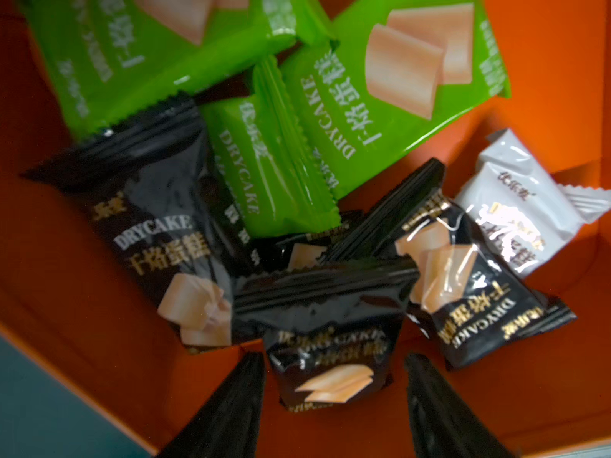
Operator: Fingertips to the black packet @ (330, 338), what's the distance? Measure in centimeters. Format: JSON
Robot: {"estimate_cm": 1.7}
